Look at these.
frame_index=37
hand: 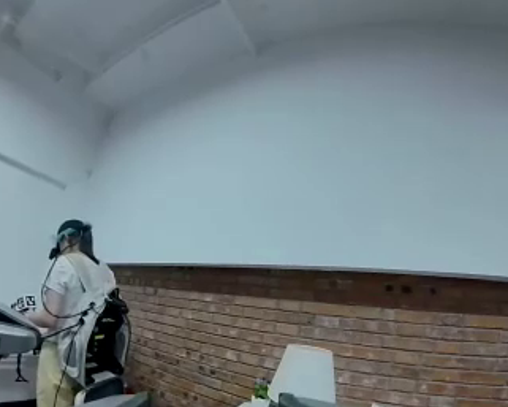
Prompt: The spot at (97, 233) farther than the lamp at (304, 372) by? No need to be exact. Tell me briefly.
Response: 1.1m behind.

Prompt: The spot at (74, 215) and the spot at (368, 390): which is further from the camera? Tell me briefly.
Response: The spot at (74, 215) is deeper.

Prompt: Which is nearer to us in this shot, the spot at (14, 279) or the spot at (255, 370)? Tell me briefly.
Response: Should be the spot at (255, 370).

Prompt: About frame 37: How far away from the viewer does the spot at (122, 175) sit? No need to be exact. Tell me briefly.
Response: About 1.9m.

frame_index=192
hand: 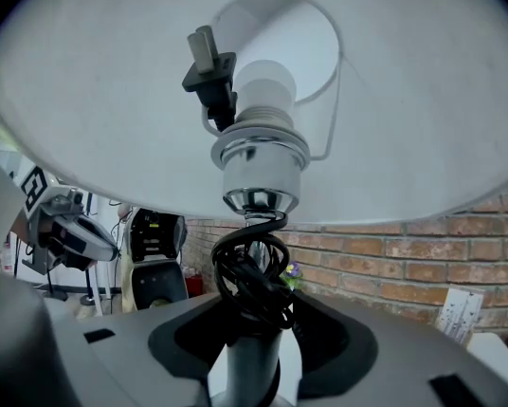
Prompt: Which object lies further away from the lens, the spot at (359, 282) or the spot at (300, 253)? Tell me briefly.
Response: The spot at (300, 253) is the farther one.

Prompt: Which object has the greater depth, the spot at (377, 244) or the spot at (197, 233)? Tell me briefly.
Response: It would be the spot at (197, 233).

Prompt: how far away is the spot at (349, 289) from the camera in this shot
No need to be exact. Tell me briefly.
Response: The camera is 0.3m from the spot at (349, 289).

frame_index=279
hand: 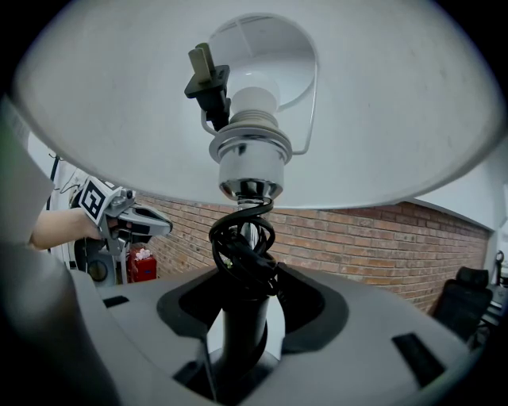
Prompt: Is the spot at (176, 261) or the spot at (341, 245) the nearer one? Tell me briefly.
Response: The spot at (341, 245) is nearer the lens.

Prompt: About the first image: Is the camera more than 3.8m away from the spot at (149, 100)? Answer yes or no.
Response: no

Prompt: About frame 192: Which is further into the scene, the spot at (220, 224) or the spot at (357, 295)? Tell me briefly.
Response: The spot at (220, 224) is farther.

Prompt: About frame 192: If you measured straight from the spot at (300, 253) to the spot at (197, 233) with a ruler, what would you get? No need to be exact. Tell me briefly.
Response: They're about 1.1m apart.

